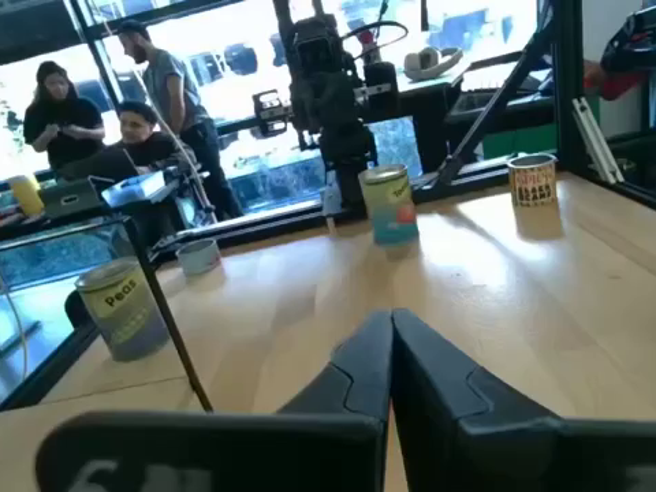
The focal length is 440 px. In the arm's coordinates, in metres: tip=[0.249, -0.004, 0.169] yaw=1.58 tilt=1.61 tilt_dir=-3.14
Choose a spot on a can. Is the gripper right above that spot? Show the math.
Can: pixel (112, 286)
Where the gripper would land: below the picture
Error right in the picture: about -0.275 m
Error up in the picture: about 0.323 m
Picture right, in the arm's axes = (cos(yaw), sin(yaw)) = (cos(1.58), sin(1.58)) = (-0.009, 1.000)
Picture up, in the arm's axes = (-sin(yaw), cos(yaw)) = (-1.000, -0.009)
Move = error right * picture right + error up * picture up = -0.275 * (-0.009, 1.000) + 0.323 * (-1.000, -0.009) = (-0.321, -0.278) m
Target = tip + move = (0.249, -0.004) + (-0.321, -0.278) = (-0.072, -0.282) m
Distance to move = sqrt((-0.321)^2 + (-0.278)^2) = 0.425 m
Lined up (within 0.02 m)? 0.425 >= 0.02, so no
